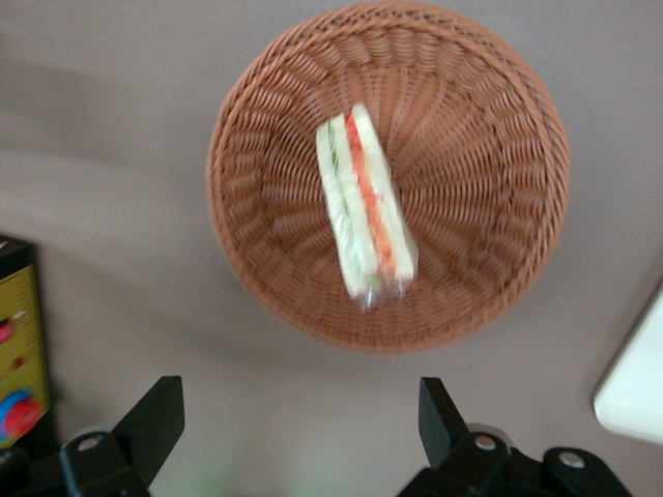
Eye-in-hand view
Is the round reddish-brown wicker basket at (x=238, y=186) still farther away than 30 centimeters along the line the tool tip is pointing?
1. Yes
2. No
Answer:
2
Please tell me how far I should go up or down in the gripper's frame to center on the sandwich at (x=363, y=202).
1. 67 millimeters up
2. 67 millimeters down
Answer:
1
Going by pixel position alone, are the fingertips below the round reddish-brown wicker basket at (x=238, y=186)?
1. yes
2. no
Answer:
1
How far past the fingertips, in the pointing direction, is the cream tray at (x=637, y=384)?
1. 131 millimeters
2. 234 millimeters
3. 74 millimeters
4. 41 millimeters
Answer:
2
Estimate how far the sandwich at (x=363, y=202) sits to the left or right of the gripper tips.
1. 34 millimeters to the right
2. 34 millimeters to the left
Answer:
1
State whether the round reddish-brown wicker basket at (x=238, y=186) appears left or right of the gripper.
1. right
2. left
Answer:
2
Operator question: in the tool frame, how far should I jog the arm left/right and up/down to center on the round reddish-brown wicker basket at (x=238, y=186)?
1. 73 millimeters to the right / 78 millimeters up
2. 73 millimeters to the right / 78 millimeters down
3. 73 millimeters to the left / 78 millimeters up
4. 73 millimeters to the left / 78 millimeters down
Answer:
3
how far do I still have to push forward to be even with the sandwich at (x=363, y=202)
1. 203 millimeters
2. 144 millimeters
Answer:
2
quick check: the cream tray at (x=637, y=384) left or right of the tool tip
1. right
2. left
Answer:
1
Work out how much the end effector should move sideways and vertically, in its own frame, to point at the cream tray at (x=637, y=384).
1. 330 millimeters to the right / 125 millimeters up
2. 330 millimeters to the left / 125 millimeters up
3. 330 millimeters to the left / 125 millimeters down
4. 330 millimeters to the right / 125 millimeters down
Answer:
4
